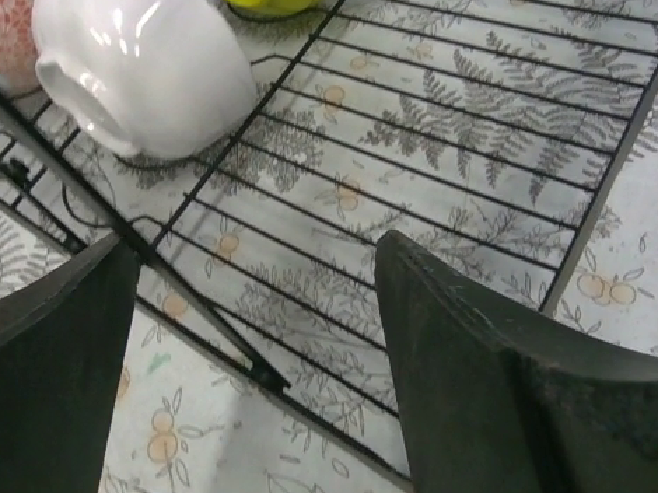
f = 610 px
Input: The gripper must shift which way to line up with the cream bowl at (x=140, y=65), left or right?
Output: My answer: left.
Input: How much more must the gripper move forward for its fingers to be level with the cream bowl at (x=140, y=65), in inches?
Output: I'd say 3.9 inches.
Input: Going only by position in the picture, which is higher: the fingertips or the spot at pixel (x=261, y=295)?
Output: In the picture, the fingertips appear higher than the spot at pixel (x=261, y=295).
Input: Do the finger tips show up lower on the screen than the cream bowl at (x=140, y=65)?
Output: Yes.
